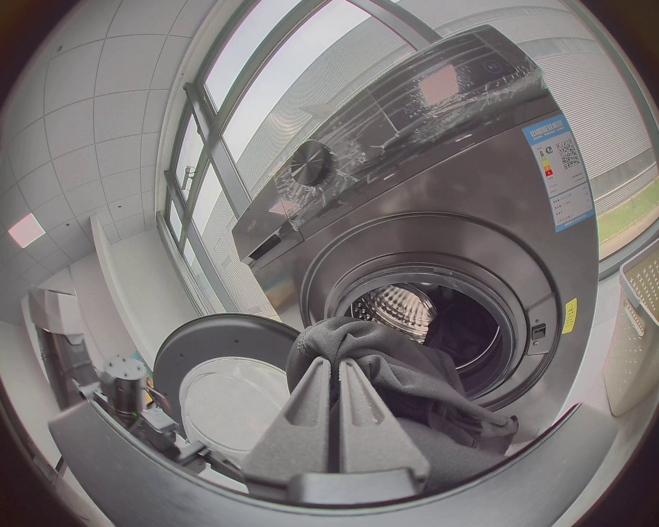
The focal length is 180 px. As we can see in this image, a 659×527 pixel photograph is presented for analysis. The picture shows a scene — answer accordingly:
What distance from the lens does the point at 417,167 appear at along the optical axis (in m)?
0.160

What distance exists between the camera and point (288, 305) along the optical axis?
1.267 ft

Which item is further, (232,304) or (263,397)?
(232,304)

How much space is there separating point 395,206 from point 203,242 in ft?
9.129

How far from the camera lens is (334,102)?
2.369ft

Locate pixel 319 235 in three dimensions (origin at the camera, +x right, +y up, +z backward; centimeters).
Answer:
(-1.5, 4.1, -26.3)

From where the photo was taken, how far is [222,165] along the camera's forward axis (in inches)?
47.81

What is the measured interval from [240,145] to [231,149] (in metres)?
0.139

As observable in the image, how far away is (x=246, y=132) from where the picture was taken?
3.613 ft

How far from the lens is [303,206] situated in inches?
9.71

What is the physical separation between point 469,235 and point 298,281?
279 mm

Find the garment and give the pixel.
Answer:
[383,367]

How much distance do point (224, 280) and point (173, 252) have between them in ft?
5.666

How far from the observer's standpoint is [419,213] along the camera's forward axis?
0.598 ft

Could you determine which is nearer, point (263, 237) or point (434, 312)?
point (263, 237)

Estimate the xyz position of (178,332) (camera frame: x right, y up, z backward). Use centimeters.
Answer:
(-30.9, -14.3, -28.2)

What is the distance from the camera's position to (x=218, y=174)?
119.3cm

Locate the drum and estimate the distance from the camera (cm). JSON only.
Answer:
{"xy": [439, 322], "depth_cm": 41.4}

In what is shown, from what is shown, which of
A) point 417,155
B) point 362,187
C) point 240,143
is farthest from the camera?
point 240,143
